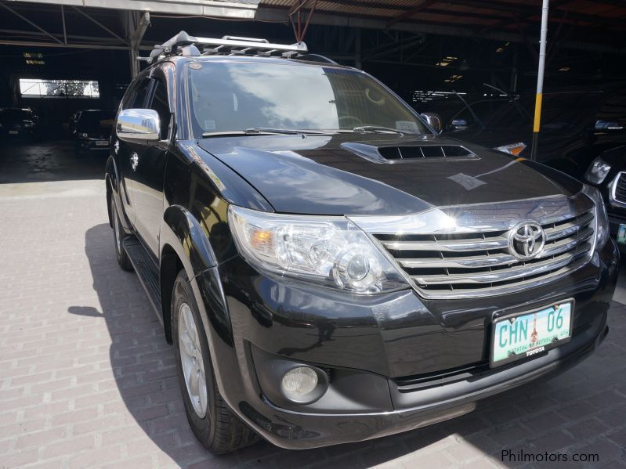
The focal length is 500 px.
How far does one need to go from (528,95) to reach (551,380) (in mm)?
5661

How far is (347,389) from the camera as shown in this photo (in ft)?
5.48

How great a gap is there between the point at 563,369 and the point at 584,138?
4283mm

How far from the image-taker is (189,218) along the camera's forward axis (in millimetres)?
2113

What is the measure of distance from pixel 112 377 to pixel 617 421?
267cm

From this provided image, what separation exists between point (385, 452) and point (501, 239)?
1.07 meters

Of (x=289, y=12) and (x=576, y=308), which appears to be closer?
(x=576, y=308)

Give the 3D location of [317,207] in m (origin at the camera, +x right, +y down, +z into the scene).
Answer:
(0.02, -0.10, 1.77)

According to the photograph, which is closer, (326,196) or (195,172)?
(326,196)

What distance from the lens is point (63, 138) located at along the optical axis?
28203 mm

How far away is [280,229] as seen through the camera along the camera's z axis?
67.3 inches

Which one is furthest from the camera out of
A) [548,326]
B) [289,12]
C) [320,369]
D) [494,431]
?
[289,12]

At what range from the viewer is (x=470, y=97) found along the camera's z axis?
840cm

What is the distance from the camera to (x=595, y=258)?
7.23ft

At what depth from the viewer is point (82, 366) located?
9.96 ft

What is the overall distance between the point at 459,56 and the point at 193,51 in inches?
703

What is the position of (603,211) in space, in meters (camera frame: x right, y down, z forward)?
(1.40, -0.11, 2.40)

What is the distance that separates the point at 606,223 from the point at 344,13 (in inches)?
388

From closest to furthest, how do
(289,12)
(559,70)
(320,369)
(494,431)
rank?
(320,369), (494,431), (289,12), (559,70)

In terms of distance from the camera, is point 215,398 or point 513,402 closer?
point 215,398

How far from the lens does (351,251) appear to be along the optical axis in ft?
5.55

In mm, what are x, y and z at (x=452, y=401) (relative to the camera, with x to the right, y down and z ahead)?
(495, 593, 1775)

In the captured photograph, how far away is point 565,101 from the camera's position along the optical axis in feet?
21.1
